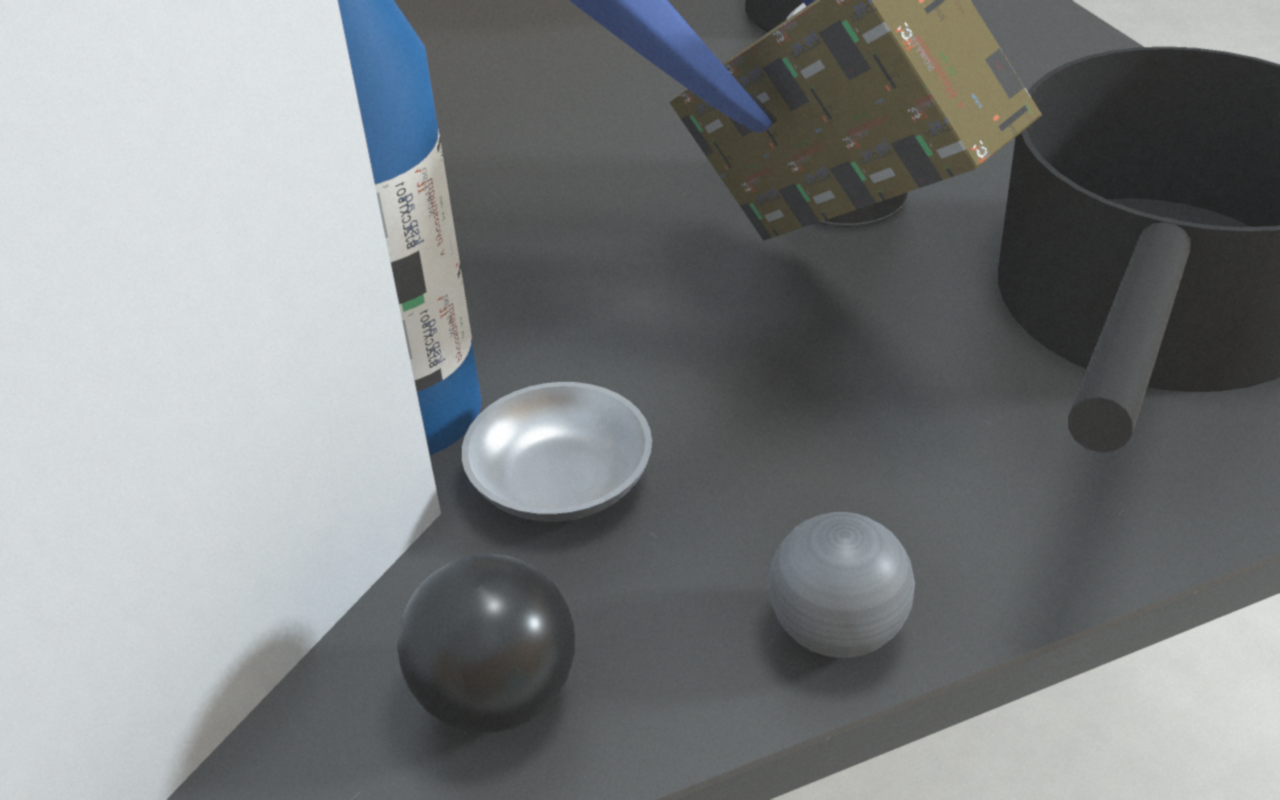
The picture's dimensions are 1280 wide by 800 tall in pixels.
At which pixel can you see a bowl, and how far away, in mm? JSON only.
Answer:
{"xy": [557, 450], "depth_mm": 629}

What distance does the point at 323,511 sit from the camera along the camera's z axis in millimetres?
530

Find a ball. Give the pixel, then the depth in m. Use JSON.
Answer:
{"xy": [841, 584], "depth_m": 0.502}

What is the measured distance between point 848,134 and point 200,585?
317 mm

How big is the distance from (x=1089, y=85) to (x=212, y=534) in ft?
1.650

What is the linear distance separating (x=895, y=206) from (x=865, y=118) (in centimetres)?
21.4

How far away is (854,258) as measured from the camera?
2.426 ft

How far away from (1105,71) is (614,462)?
1.114 ft

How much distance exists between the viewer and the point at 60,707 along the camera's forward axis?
1.442 ft

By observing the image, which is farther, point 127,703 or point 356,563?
point 356,563

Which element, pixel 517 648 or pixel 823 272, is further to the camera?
pixel 823 272

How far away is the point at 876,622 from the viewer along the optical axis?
19.92 inches

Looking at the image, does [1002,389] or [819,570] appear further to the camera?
[1002,389]

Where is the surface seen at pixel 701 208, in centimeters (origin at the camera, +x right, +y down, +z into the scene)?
(3.6, -11.1, 78.2)

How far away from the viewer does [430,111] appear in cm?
54.8

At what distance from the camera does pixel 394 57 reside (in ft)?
1.702

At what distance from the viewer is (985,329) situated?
689 mm

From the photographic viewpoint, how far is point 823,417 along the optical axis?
0.645 m

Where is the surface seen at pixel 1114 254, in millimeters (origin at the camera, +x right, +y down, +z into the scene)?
(216, -66, 614)
